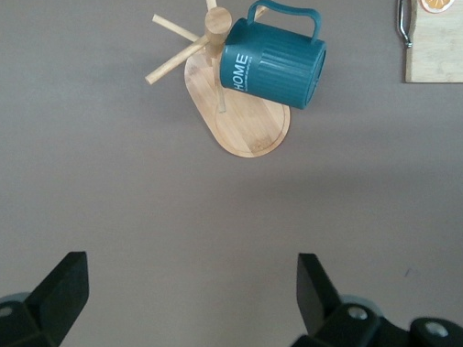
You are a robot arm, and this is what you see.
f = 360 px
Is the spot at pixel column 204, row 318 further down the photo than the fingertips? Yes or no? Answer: yes
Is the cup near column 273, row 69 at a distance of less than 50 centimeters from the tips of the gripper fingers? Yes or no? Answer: yes
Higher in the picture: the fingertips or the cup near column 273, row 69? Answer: the cup near column 273, row 69
